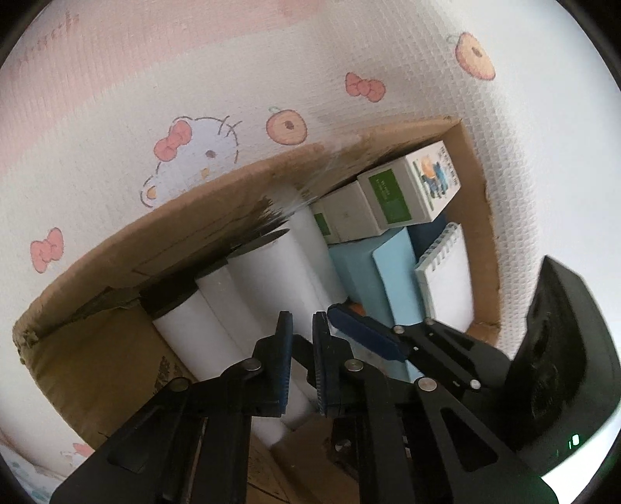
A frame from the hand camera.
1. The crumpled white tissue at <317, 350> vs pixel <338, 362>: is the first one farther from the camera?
I can't see the crumpled white tissue here.
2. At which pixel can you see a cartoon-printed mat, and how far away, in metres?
<194, 116>, 0.22 m
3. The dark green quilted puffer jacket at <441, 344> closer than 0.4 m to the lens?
I can't answer that: there isn't a dark green quilted puffer jacket in the photo.
